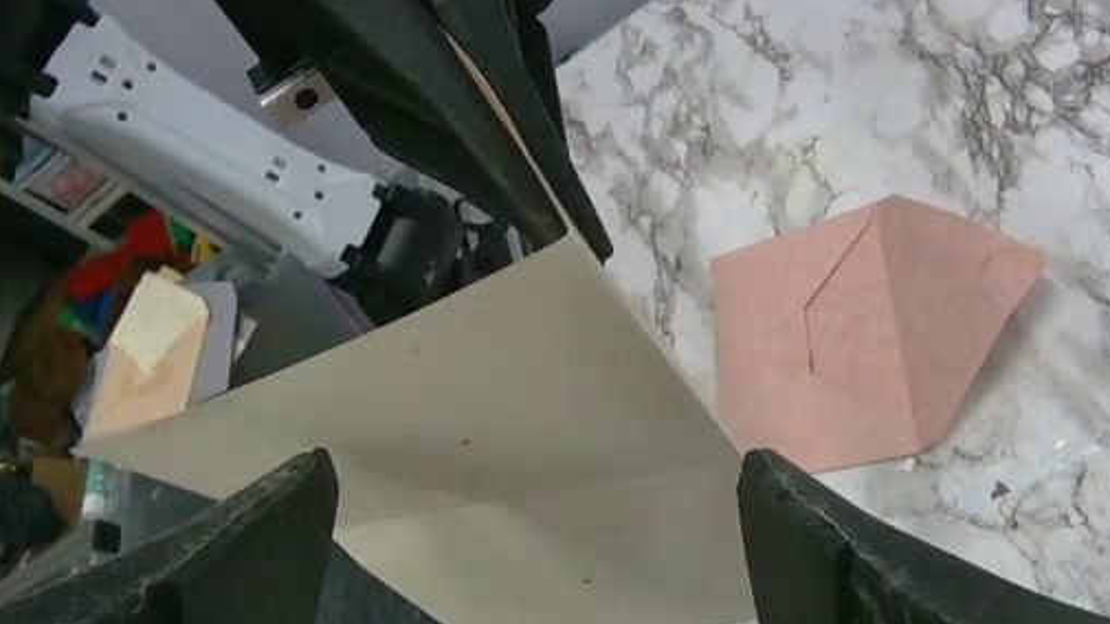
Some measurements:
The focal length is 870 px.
I'm about to grab the envelope near x=860, y=321. How wide is it? (Unit: millimeters) Answer in a sentence. I'd put it at 174 mm.
How far back from the lens is the marble? (Unit: millimeters) Tell me briefly. Approximately 534 mm.
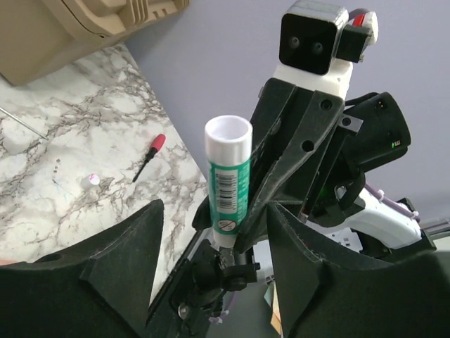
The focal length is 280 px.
I'm about to grab the glue stick. How wide is it? (Unit: millimeters) Answer in a sentence. I'd put it at 19 mm.
How far back from the lens is the thin metal rod near x=15, y=117? (Unit: millimeters) Tell me briefly. Approximately 385 mm.
